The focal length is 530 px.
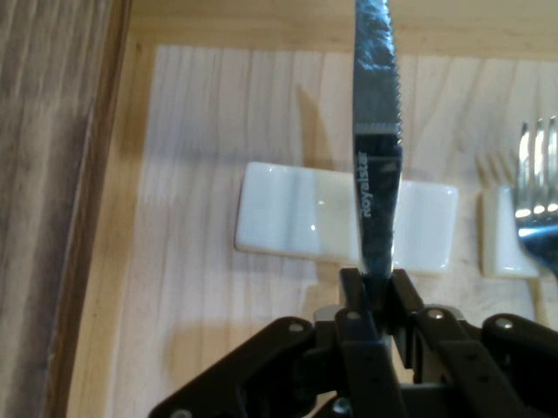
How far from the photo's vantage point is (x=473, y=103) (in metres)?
0.279

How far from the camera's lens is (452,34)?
26.8 centimetres

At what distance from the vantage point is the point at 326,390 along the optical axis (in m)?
0.137

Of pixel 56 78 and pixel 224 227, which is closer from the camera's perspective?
pixel 56 78

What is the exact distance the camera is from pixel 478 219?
10.49 inches

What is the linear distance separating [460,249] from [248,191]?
11.0cm

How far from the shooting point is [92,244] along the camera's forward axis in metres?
0.185

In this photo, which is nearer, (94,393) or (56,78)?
(56,78)

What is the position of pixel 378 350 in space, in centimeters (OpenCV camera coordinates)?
(2.1, 3.1, 11.4)

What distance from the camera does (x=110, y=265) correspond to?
0.276m

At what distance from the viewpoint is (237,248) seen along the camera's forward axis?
265mm

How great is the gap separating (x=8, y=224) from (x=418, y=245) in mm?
172

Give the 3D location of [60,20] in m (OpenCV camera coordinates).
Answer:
(-0.078, -0.067, 0.189)

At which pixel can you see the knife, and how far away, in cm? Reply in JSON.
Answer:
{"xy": [377, 131], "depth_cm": 16.1}

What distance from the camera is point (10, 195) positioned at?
176mm

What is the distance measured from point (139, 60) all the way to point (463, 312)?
21.8 centimetres

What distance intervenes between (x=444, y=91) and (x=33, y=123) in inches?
7.92

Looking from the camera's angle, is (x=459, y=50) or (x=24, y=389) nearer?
(x=24, y=389)
